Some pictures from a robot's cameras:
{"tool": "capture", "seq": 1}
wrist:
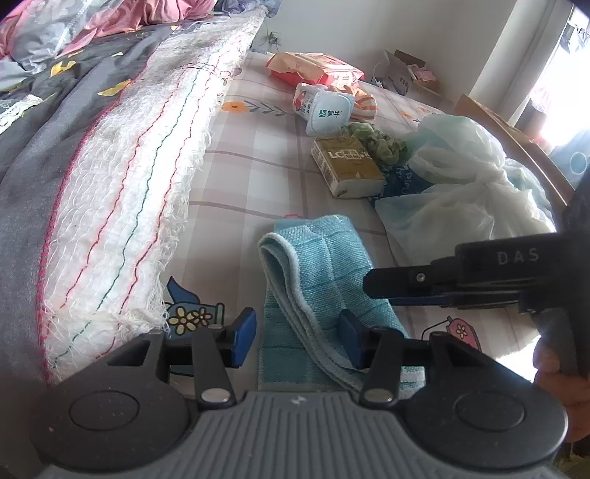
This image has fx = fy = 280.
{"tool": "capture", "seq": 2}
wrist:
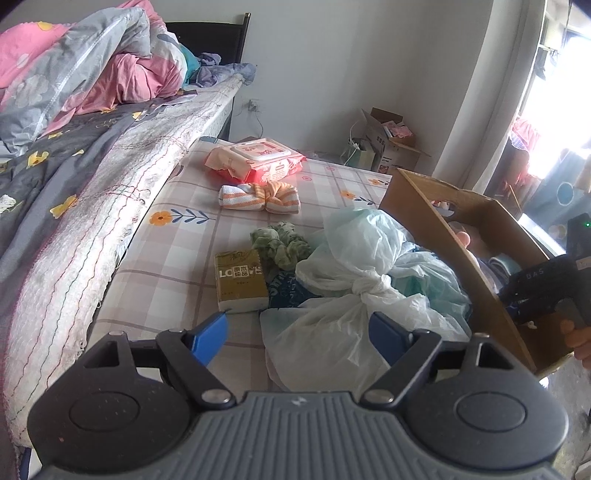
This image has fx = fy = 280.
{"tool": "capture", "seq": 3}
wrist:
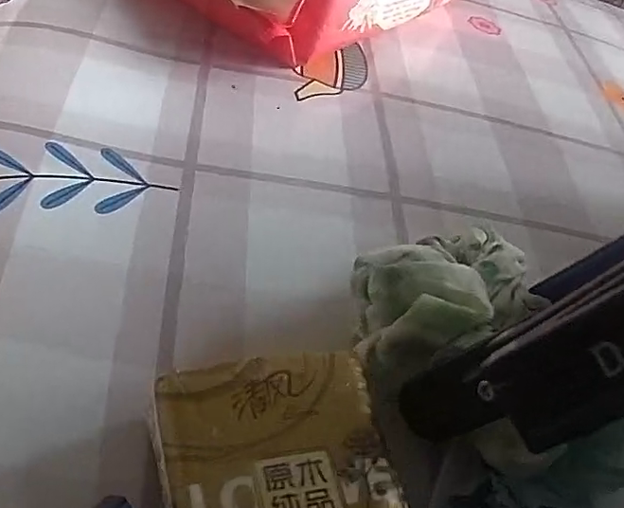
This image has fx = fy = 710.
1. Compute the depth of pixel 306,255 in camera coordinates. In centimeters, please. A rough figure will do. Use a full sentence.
Relative to the camera, pixel 306,255 sits at a depth of 24 cm.
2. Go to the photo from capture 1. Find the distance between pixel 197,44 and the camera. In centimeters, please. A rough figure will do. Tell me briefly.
Pixel 197,44 is at a depth of 39 cm.
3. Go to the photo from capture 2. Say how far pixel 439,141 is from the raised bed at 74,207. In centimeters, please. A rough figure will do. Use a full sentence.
From pixel 439,141 to the raised bed at 74,207 it is 188 cm.
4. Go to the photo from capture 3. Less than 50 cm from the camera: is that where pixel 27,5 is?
Yes
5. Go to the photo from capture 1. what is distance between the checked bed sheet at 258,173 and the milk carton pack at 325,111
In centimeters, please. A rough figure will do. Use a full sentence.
The segment joining the checked bed sheet at 258,173 and the milk carton pack at 325,111 has a length of 14 cm.
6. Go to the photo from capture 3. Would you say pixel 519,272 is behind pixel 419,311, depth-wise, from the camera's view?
Yes
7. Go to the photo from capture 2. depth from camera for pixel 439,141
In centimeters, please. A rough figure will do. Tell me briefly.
Measured from the camera, pixel 439,141 is 154 cm away.
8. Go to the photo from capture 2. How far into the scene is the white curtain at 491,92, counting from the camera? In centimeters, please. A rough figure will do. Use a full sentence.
The white curtain at 491,92 is at a depth of 121 cm.
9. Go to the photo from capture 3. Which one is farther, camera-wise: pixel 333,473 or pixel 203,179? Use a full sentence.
Of pixel 333,473 and pixel 203,179, the more remote from the camera is pixel 203,179.
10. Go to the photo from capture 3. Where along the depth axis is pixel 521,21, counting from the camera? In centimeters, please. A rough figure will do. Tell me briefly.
The camera depth at pixel 521,21 is 44 cm.
